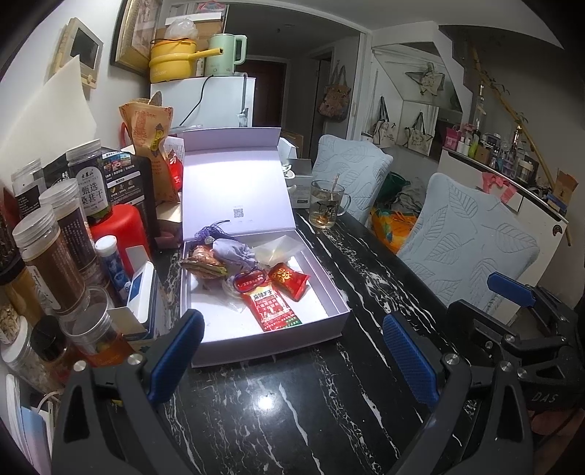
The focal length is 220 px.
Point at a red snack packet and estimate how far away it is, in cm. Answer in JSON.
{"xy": [272, 305], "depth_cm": 33.4}
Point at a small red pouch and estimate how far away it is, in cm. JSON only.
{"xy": [289, 280], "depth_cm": 37.3}
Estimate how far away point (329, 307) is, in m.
0.337
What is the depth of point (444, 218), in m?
0.591
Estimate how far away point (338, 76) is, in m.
1.868
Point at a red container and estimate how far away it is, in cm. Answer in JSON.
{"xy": [121, 230], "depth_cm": 24.5}
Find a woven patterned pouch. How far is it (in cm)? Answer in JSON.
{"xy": [205, 261], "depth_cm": 33.0}
